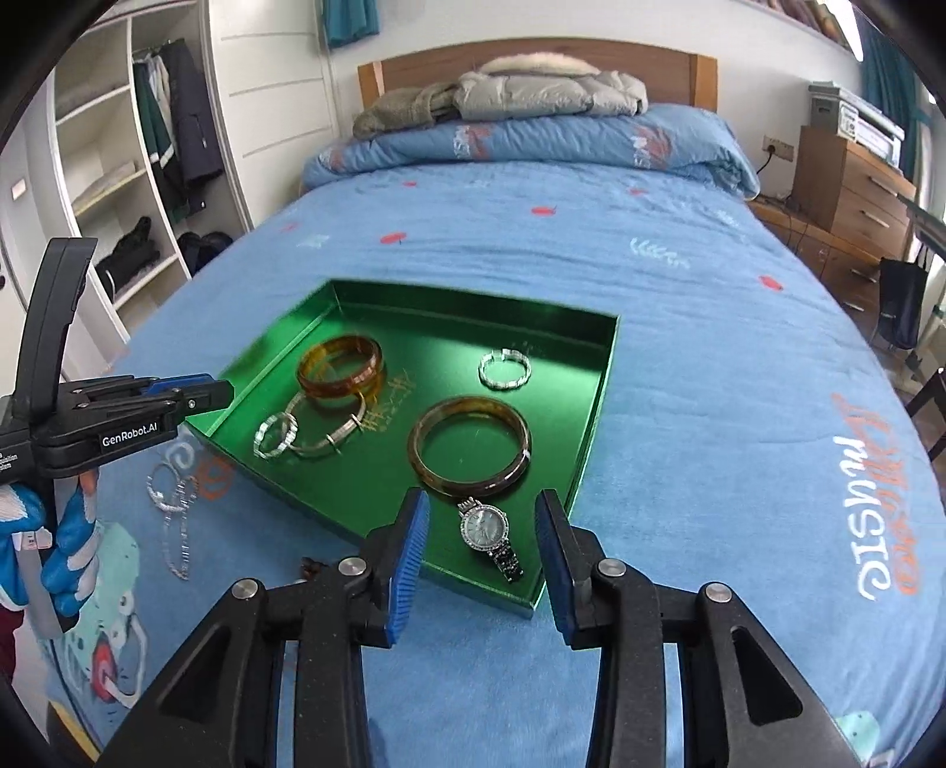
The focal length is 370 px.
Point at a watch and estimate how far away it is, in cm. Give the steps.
Location: (484, 523)
Edges: (468, 546), (508, 535)
Size in pixels = √((508 - 468)² + (546 - 535)²) = 41 px
Physical size ≈ 2.0 cm
Distance from the camera = focal length · physical size / size in pixels = 370 · 2.0 / 41 = 18.0 cm
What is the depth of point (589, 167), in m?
0.83
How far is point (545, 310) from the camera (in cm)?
28.3
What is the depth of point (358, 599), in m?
0.06
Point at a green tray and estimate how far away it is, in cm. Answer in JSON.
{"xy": [435, 334], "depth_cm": 31.2}
